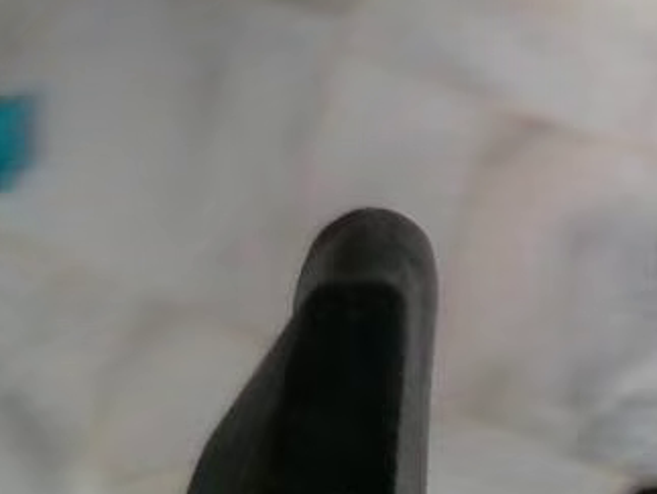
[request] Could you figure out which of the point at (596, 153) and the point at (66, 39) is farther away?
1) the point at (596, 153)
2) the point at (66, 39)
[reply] 2)
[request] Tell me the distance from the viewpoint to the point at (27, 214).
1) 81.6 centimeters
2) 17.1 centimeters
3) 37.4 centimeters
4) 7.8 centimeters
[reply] 1)
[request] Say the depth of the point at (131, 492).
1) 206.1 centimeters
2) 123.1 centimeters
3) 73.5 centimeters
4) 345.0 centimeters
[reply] 3)
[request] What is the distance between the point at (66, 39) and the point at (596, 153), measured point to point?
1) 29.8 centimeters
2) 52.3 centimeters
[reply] 2)
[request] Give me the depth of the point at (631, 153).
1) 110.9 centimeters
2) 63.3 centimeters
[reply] 2)
